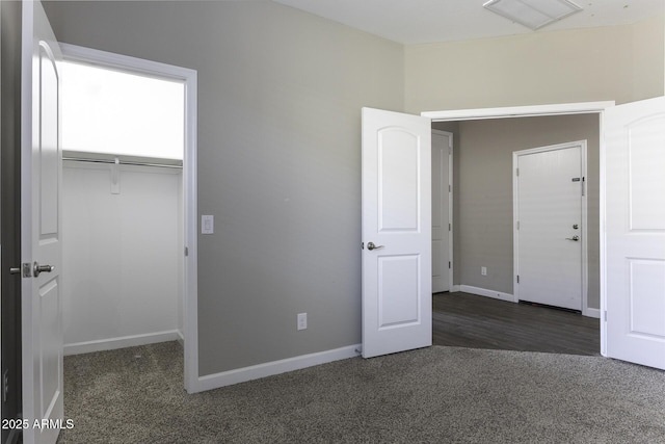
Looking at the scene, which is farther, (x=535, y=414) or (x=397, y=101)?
(x=397, y=101)

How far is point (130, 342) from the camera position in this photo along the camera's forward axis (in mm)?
3225

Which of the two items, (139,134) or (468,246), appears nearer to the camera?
(139,134)

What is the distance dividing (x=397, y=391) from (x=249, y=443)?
0.99 metres

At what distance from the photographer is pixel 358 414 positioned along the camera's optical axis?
2.11 metres

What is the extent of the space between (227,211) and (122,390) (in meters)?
1.31

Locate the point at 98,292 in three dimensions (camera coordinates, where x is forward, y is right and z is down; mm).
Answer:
(3111, -1931, 582)

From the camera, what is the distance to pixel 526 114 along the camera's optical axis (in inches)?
124

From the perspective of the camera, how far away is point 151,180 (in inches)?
131

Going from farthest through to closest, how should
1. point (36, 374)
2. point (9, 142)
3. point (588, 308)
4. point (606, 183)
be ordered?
1. point (588, 308)
2. point (606, 183)
3. point (9, 142)
4. point (36, 374)

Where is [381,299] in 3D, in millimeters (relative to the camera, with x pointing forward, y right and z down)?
(3062, 400, 632)

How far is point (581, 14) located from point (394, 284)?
8.25 ft

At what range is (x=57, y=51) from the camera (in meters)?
1.87

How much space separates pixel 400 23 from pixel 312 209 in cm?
164

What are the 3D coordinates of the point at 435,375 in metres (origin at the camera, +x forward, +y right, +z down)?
(2.65, 0.73, 1.08)

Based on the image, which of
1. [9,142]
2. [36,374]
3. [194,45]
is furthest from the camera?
[194,45]

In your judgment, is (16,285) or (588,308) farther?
(588,308)

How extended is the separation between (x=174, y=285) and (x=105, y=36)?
209 centimetres

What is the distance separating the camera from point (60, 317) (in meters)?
1.98

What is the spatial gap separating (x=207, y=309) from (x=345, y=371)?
108 centimetres

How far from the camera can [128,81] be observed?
3.20 m

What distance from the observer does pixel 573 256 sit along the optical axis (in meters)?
4.53

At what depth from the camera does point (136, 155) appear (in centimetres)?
308
